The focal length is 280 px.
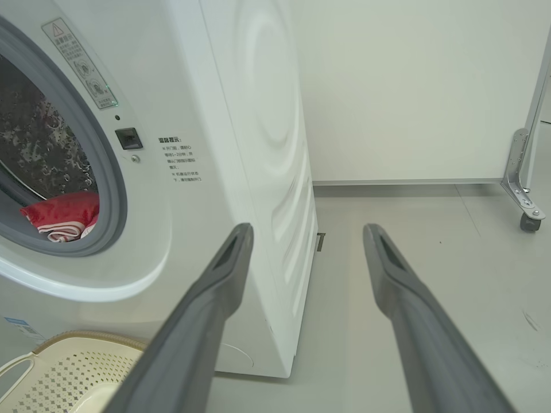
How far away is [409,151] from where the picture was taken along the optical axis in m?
0.84

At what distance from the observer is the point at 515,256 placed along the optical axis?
643mm

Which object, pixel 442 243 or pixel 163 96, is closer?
pixel 163 96

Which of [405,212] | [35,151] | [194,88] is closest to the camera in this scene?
[194,88]

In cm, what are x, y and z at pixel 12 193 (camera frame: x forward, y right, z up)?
(48.0, -43.6, 2.2)

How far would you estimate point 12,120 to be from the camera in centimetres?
46.3

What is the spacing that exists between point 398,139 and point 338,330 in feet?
1.90

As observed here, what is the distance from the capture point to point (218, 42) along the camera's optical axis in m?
0.28

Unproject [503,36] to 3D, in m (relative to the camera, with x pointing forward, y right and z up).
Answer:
(0.636, 0.542, 0.406)

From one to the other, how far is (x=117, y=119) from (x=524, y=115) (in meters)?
0.94

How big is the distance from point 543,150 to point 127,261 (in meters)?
1.48

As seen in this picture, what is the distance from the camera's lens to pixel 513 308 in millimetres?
531

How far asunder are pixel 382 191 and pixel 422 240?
11.52 inches

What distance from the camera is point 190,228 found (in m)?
0.32

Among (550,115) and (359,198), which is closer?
(359,198)

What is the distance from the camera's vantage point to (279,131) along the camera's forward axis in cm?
48.6

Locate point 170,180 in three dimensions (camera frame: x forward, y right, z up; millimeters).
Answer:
(290, -106, 26)

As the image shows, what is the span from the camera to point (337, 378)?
490mm

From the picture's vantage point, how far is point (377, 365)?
49.5 centimetres

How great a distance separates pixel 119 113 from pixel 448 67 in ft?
2.52

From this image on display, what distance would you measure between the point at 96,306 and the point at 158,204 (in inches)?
10.24

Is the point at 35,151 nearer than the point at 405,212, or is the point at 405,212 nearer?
the point at 35,151

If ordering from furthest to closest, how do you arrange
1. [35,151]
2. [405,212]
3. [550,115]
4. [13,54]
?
1. [550,115]
2. [405,212]
3. [35,151]
4. [13,54]
